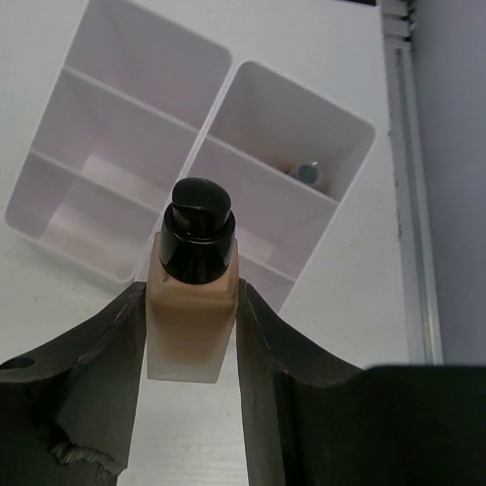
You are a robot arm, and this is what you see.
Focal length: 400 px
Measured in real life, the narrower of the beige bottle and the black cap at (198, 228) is the black cap.
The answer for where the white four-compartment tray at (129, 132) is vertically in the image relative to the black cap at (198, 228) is up.
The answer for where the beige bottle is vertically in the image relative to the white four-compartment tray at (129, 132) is down.
